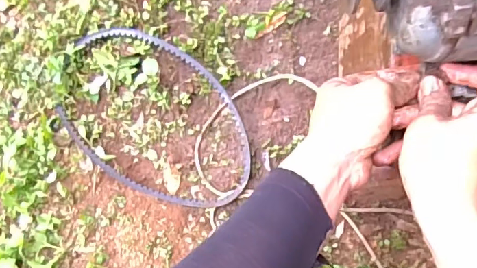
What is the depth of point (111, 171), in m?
0.792
